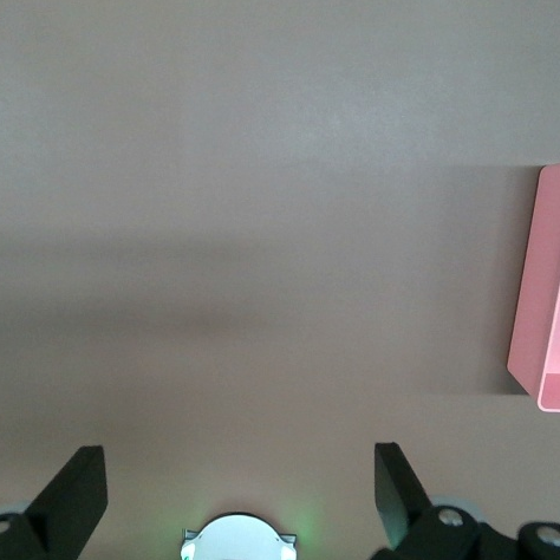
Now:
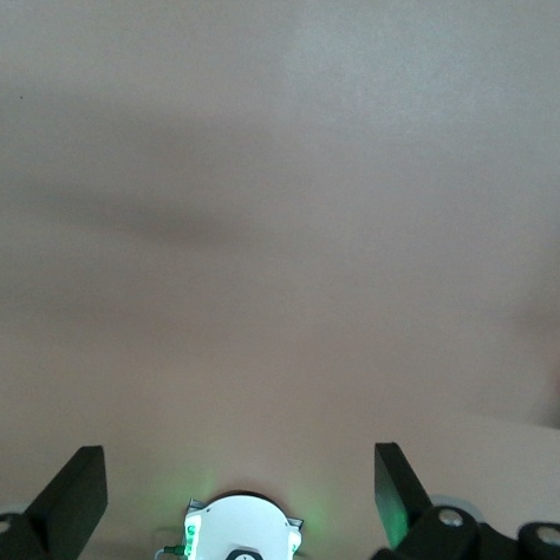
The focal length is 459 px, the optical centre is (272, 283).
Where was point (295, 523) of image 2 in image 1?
[289, 540]
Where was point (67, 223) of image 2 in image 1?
[34, 283]
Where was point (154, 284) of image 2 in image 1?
[113, 322]
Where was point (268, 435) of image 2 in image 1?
[242, 448]
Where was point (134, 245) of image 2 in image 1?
[90, 291]
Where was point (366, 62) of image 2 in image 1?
[243, 108]
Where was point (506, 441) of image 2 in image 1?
[464, 415]
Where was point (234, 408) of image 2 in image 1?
[205, 426]
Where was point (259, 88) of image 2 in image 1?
[165, 144]
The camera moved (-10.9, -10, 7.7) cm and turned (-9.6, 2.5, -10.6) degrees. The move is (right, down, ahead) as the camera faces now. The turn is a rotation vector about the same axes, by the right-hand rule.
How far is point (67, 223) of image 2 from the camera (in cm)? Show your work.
Same point in image 1: (34, 283)
Lens distortion: small
With the camera's turn undone = (34, 283) rotated by (9.6, -2.5, 10.6) degrees = (14, 157)
Disparity in y = 157 − 223 = -66 px
Pixels from centre = 157 − 283 = -126 px
Depth = (focal length × move down − pixels from centre × move ahead) ÷ disparity = (459 × (-10) − (-126) × 7.7) ÷ (-66) = (-4590 − (-970.2)) ÷ (-66) = -3619.8 ÷ (-66) = 54.8 cm
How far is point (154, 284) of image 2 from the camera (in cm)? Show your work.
Same point in image 1: (113, 322)
Lens distortion: small
With the camera's turn undone = (113, 322) rotated by (9.6, -2.5, 10.6) degrees = (92, 213)
Disparity in y = 213 − 284 = -71 px
Pixels from centre = 213 − 283 = -70 px
Depth = (focal length × move down − pixels from centre × move ahead) ÷ disparity = (459 × (-10) − (-70) × 7.7) ÷ (-71) = (-4590 − (-539)) ÷ (-71) = -4051 ÷ (-71) = 57.1 cm
